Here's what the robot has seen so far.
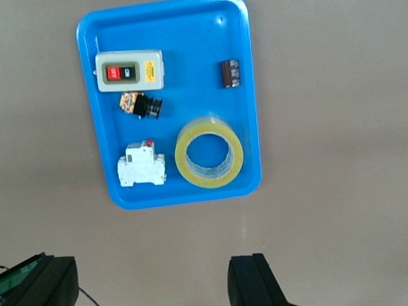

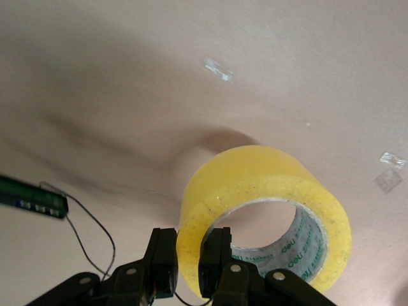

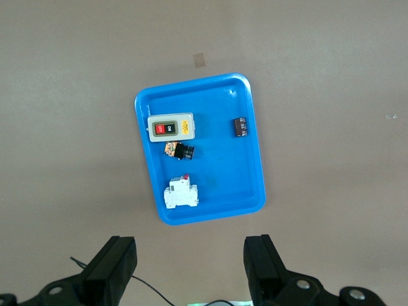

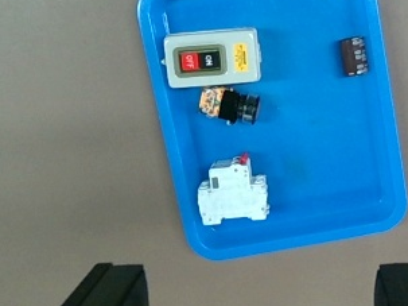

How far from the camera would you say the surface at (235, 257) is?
25.5 inches
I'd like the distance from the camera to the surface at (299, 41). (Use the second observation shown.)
8.0 inches
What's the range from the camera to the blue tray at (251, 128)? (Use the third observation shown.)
22.4 inches
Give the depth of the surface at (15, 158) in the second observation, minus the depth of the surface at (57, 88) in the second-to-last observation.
-14.3 inches
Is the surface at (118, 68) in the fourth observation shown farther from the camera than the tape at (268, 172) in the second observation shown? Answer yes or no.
Yes
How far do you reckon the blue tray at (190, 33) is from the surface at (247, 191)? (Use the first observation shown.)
11.1 inches
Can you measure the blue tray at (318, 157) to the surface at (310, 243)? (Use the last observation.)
4.0 inches
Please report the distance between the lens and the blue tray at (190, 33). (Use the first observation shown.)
21.6 inches
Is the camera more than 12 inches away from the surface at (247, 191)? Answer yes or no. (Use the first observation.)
Yes
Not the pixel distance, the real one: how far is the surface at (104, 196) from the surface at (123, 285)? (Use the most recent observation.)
18.6 inches
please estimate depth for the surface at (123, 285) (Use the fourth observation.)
8.4 inches
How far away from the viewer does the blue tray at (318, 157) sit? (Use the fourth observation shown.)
24.5 inches
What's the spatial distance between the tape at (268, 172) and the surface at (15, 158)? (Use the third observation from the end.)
8.6 inches
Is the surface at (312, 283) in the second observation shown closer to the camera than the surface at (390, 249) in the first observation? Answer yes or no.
Yes
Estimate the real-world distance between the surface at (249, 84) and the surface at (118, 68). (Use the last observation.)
6.2 inches
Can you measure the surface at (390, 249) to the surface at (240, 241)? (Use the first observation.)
11.5 inches
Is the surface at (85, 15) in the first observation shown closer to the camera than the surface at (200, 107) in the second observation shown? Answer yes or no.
No
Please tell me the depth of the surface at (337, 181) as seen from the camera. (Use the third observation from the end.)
10.4 inches
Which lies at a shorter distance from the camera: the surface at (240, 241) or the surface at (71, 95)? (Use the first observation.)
The surface at (71, 95)
